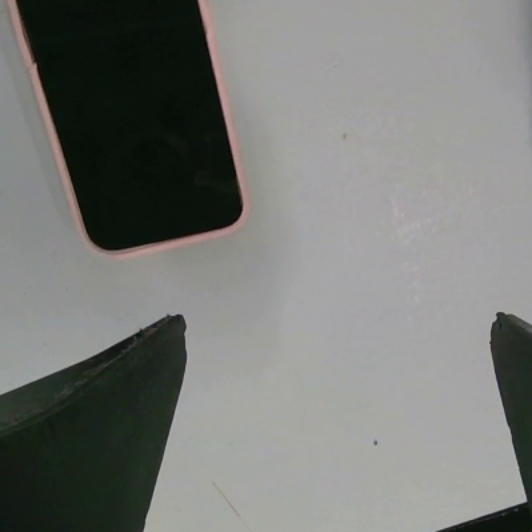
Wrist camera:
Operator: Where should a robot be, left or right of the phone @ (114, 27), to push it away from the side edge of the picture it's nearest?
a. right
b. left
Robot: b. left
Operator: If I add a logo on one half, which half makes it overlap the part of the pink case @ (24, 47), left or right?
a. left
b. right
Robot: a. left
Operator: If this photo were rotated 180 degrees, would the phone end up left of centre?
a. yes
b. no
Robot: b. no
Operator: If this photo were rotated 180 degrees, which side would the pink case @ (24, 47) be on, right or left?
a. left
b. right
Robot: b. right
